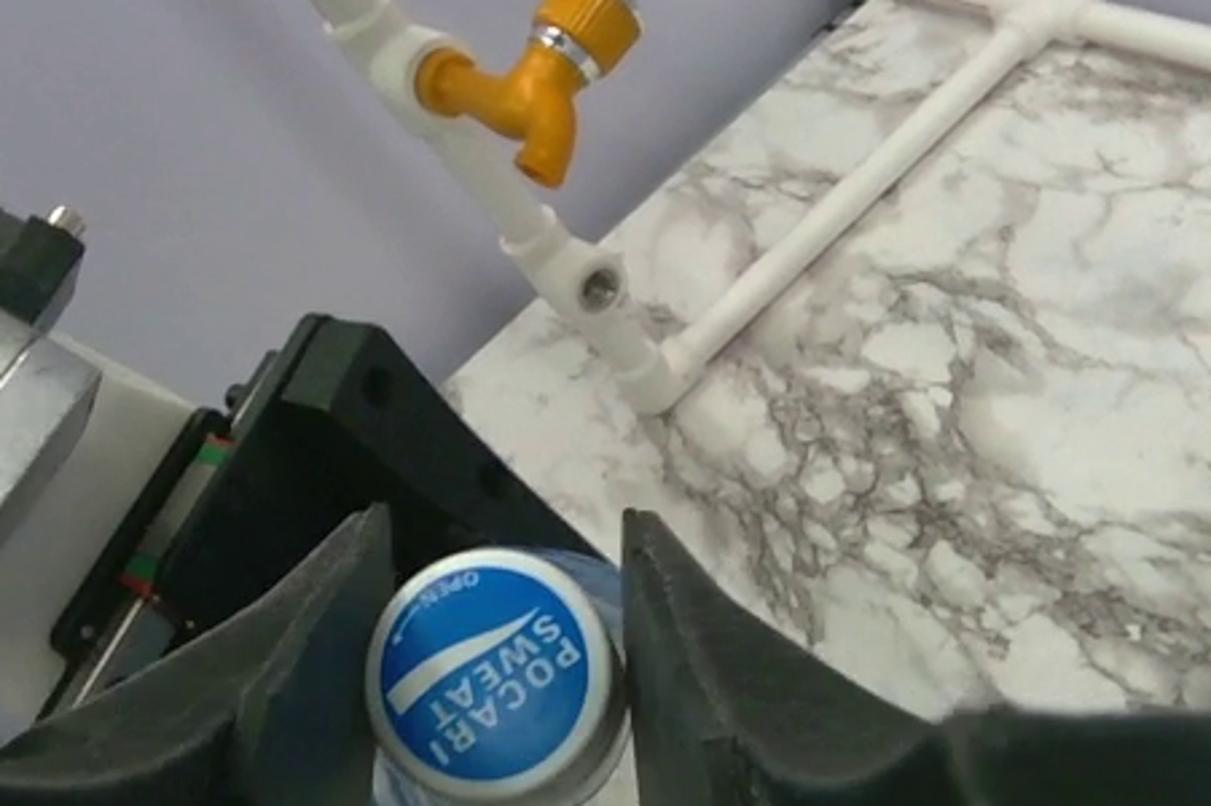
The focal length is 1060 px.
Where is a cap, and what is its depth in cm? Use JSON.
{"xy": [495, 702], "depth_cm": 11.8}
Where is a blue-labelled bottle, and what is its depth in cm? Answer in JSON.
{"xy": [506, 801], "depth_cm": 11.6}
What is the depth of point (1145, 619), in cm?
47.4
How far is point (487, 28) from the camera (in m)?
0.716
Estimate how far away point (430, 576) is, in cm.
12.6
